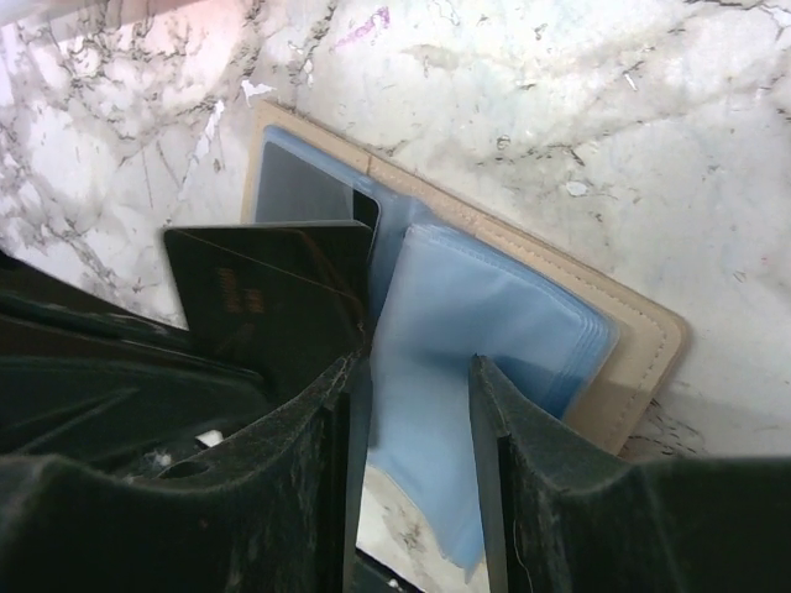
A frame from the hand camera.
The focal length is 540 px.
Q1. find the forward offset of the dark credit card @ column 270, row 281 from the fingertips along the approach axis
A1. 17 mm

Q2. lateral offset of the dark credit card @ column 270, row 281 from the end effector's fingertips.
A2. Left by 41 mm

